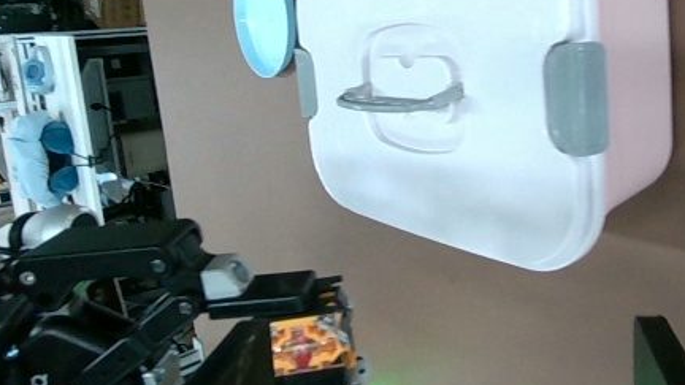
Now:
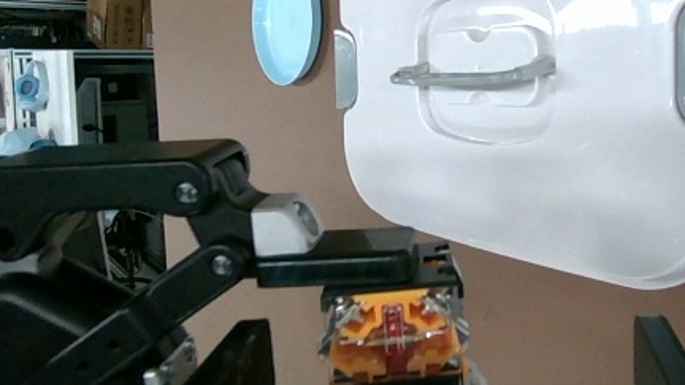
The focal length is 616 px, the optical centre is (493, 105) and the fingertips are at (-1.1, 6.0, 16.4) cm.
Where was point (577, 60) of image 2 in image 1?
[479, 90]
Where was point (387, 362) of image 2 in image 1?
[296, 361]
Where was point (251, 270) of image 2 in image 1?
[204, 308]
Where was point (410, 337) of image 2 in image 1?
[310, 345]
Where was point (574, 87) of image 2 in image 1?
[478, 111]
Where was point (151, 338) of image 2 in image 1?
[145, 354]
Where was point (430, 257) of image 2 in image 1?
[325, 290]
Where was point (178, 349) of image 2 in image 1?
[165, 355]
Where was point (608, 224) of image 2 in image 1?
[508, 221]
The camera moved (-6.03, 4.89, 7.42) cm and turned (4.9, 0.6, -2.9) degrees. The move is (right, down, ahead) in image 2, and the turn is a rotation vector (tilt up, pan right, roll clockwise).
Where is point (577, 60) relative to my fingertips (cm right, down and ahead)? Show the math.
In image 1: (479, 90)
Lens distortion: small
Without the rotation = (479, 90) rotated by (-4.9, -0.6, 2.9) degrees = (472, 142)
Parallax in x = 472 - 577 = -105 px
Pixels from centre = 472 - 493 = -21 px
Depth = (focal length * move right - pixels from centre * move ahead) / parallax = (616 * (-6.03) - (-21) * 7.42) / (-105) = (-3714.48 - (-155.82)) / (-105) = -3558.66 / (-105) = 33.9 cm
Right of the camera = (x - centre x) * depth / focal length = (577 - 493) * 33.9 / 616 = 4.6 cm
Down from the camera = (y - centre y) * depth / focal length = (60 - 105) * 33.9 / 616 = -2.5 cm
From the fingertips = (right, down, depth) - fingertips = (4.6, -2.5, 33.9) - (-1.1, 6.0, 16.4) = (5.7, -8.5, 17.5) cm
Is that point where the fingertips would close? no
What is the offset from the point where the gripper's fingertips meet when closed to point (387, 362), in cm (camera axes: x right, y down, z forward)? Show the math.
In image 1: (296, 361)
Lens distortion: small
Without the rotation = (296, 361) rotated by (-4.9, -0.6, 2.9) degrees = (266, 415)
Parallax in x = 266 - 387 = -121 px
Pixels from centre = 266 - 493 = -227 px
Depth = (focal length * move right - pixels from centre * move ahead) / parallax = (616 * (-6.03) - (-227) * 7.42) / (-121) = (-3714.48 - (-1684.34)) / (-121) = -2030.14 / (-121) = 16.8 cm
Right of the camera = (x - centre x) * depth / focal length = (387 - 493) * 16.8 / 616 = -2.9 cm
Down from the camera = (y - centre y) * depth / focal length = (362 - 105) * 16.8 / 616 = 7.0 cm
From the fingertips = (right, down, depth) - fingertips = (-2.9, 7.0, 16.8) - (-1.1, 6.0, 16.4) = (-1.8, 1.0, 0.4) cm
Is that point where the fingertips would close? maybe
